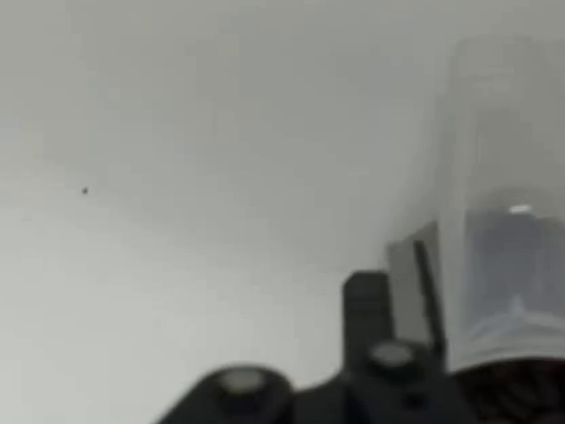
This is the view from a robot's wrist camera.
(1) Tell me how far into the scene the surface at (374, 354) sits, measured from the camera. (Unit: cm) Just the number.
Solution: 12.9
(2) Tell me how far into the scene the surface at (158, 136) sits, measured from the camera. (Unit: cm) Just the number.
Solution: 25.0
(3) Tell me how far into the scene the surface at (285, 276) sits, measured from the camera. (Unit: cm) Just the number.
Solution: 26.2
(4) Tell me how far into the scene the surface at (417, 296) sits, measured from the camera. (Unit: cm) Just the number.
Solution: 14.7
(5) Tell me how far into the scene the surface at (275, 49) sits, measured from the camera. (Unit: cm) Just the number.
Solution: 23.8
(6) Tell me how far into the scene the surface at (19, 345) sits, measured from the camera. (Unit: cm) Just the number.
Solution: 28.1
